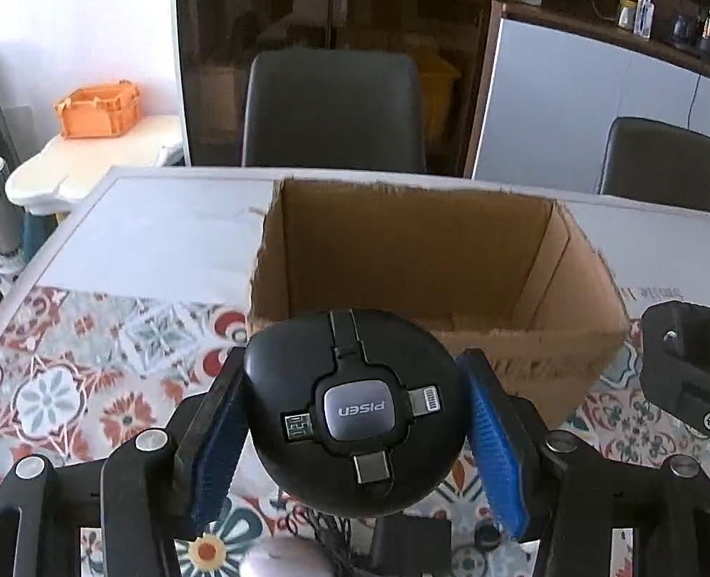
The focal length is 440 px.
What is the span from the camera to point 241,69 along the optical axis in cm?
109.7

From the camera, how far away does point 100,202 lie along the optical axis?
563 millimetres

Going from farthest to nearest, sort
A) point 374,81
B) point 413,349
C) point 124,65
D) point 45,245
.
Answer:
1. point 124,65
2. point 374,81
3. point 45,245
4. point 413,349

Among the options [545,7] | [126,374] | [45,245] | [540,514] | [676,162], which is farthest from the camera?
[545,7]

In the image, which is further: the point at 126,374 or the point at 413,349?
the point at 126,374

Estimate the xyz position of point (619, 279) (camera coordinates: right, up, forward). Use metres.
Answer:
(0.346, 0.004, 0.501)

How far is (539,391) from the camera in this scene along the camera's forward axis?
267 mm

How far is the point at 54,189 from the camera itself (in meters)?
1.037

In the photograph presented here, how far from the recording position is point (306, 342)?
0.104 meters

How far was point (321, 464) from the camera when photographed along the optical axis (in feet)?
0.307

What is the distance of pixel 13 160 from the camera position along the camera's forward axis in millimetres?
1373

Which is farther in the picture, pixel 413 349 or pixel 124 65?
pixel 124 65

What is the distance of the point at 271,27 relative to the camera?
3.316 ft

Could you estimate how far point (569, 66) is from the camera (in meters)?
0.899

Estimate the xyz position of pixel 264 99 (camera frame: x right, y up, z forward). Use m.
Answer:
(-0.195, 0.397, 0.854)

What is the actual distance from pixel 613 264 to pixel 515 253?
26.1cm

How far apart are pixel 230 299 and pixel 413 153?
24.55 inches

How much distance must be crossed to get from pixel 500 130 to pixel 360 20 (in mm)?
475

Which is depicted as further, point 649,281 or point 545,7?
point 545,7

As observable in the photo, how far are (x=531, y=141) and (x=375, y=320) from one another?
111.8cm

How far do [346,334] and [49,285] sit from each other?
1.602 feet

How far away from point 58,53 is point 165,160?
0.797m

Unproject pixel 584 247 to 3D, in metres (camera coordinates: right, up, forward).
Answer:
(0.171, 0.027, 0.293)
